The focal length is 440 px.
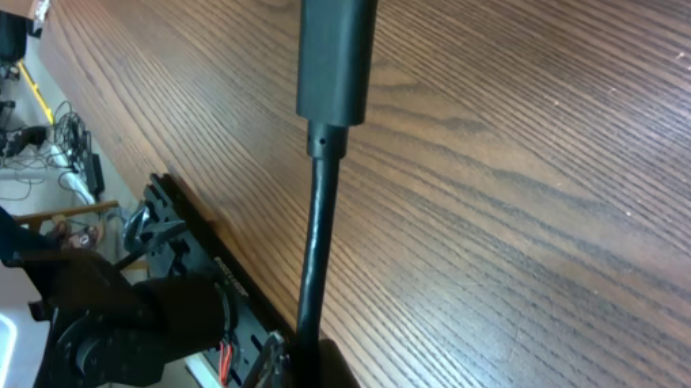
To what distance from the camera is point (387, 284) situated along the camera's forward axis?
29.2 centimetres

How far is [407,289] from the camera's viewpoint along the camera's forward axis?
284mm

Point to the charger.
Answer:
[319,227]

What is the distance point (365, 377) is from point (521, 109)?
199mm

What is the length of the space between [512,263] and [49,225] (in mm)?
2259

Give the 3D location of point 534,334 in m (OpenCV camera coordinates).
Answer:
(0.100, 0.075, 0.241)

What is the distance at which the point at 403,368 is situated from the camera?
28.5 cm

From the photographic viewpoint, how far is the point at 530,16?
0.243 m

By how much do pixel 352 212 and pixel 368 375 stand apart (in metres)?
0.112

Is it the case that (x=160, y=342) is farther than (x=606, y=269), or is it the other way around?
(x=160, y=342)

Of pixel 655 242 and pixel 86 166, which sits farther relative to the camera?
pixel 86 166

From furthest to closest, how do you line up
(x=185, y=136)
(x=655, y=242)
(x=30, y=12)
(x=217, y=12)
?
(x=30, y=12) → (x=185, y=136) → (x=217, y=12) → (x=655, y=242)

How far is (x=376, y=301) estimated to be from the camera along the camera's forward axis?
297 millimetres

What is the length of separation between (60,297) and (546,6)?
0.991ft

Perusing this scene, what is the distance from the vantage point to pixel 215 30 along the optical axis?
1.287 ft

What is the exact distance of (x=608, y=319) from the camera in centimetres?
22.2

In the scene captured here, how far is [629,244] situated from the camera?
8.58 inches

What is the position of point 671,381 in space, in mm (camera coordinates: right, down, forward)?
(147, 85, 209)
